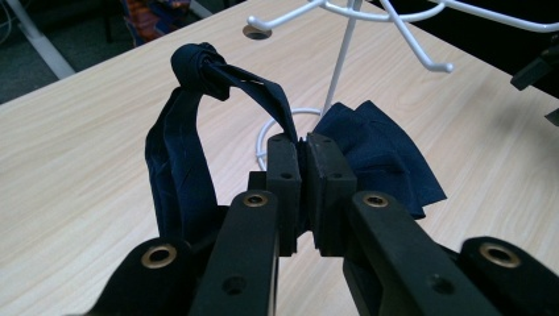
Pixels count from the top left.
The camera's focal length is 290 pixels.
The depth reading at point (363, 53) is 47.8 cm.
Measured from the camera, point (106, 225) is 27.5 cm away.
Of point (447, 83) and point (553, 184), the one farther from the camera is point (447, 83).
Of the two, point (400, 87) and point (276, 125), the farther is point (400, 87).
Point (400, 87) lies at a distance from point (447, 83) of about 8.8 cm.
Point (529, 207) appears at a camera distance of 33.6 cm.
